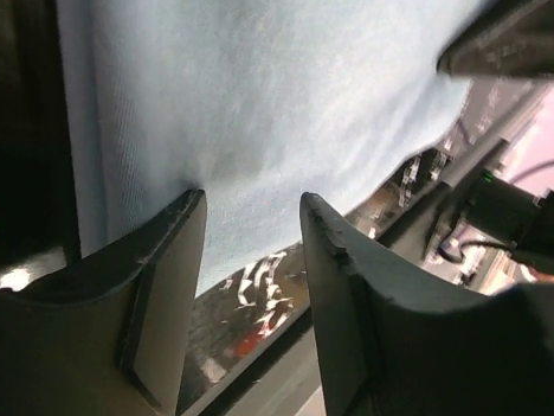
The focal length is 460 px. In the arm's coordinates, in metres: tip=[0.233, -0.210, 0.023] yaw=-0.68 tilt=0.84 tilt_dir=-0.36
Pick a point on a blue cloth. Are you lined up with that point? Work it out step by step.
Blue cloth: pixel (261, 7)
Going straight down, the gripper lands at: (225, 190)
Gap right in the picture ≈ 0.016 m
Gap up in the picture ≈ 0.058 m
Picture right, in the arm's axes = (cos(yaw), sin(yaw)) = (cos(-0.68), sin(-0.68)) = (0.778, -0.629)
Picture up, in the arm's axes = (-sin(yaw), cos(yaw)) = (0.629, 0.778)
Move = gap right · picture right + gap up · picture up = 0.016 · (0.778, -0.629) + 0.058 · (0.629, 0.778) = (0.049, 0.035) m
New position = tip + move = (0.233, -0.210) + (0.049, 0.035) = (0.282, -0.175) m
Distance to move = √(0.049² + 0.035²) = 0.060 m
Lined up (within 0.02 m)? 0.060 ≥ 0.02, so no
